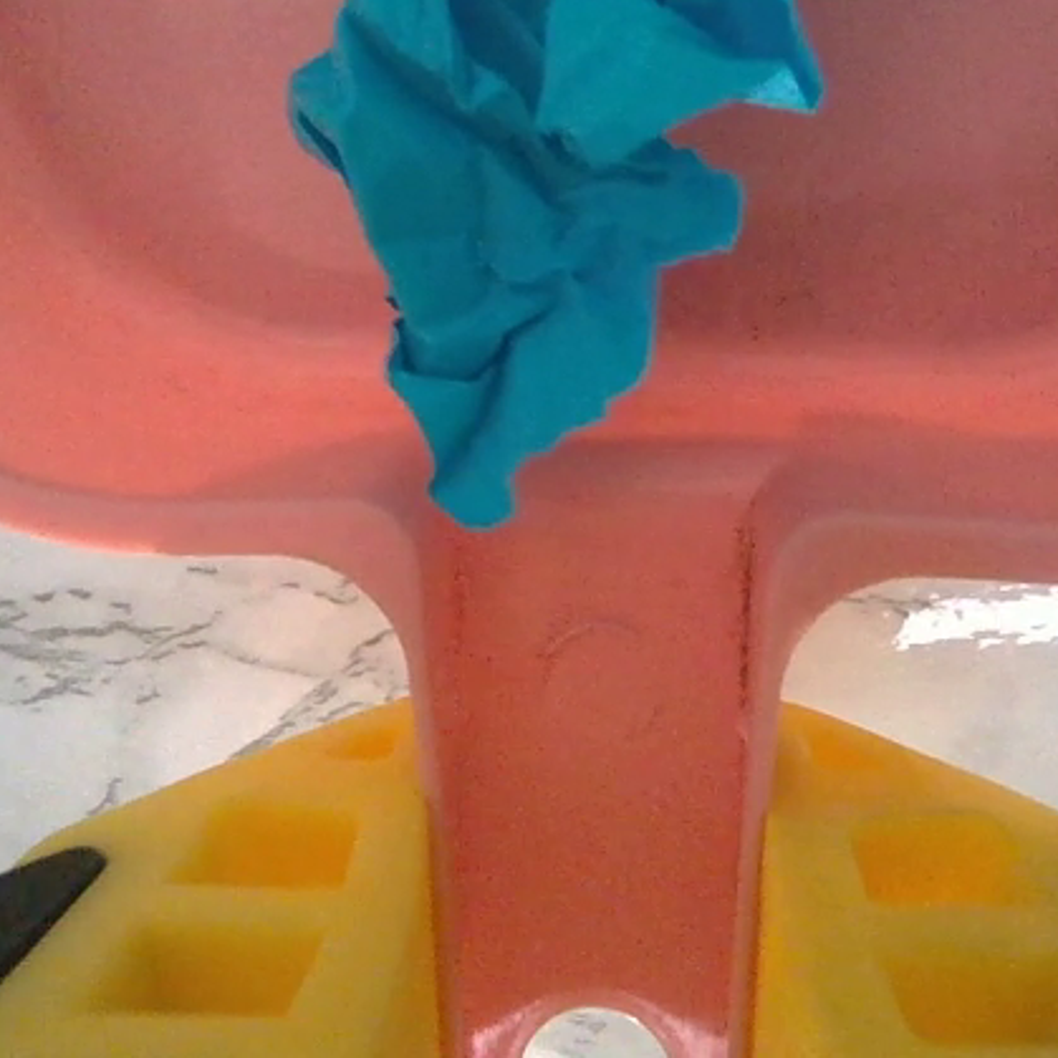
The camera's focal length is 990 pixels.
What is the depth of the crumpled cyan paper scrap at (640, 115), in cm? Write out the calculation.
Physical size ≈ 3.1 cm
Opposite edges: (360, 212), (811, 56)
Size in pixels = √((811 - 360)² + (212 - 56)²) = 477 px
Depth = focal length · physical size / size in pixels = 990 · 3.1 / 477 = 6.4 cm
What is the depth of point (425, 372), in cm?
6.7
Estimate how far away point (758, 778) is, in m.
0.071
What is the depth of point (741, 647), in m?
0.071
